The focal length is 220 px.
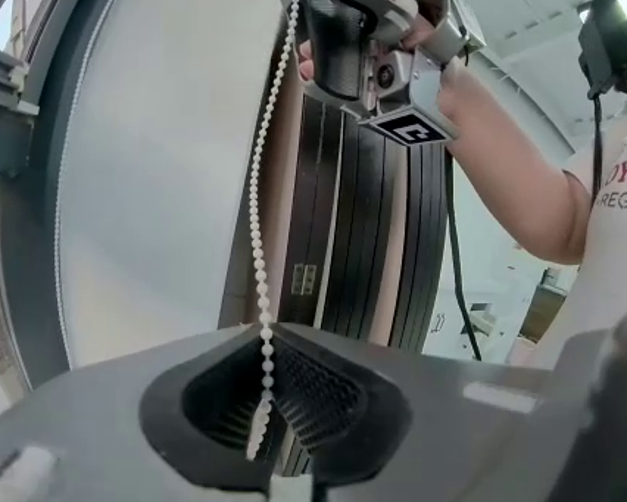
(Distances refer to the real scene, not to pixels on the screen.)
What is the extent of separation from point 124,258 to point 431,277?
686 mm

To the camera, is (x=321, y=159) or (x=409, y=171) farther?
(x=409, y=171)

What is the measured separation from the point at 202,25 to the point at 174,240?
0.31 m

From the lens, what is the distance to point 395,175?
1.603 ft

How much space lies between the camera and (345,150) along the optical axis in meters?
0.43

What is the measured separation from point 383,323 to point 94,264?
2.091 feet

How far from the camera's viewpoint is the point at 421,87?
0.13m

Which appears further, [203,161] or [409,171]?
[409,171]

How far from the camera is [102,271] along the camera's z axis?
229 millimetres

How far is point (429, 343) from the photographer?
1.36 meters

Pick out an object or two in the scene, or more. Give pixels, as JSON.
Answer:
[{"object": "bead chain", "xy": [255, 224]}]

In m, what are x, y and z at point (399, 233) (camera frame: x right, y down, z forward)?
(0.206, -0.038, 0.532)

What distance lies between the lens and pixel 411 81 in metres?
0.13

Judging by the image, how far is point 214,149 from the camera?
24.4 cm

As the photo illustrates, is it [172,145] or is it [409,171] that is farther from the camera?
[409,171]

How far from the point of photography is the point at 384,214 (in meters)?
0.50

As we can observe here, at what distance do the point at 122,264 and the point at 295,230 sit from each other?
260mm

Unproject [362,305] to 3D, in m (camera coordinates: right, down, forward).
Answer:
(0.121, 0.133, 0.553)
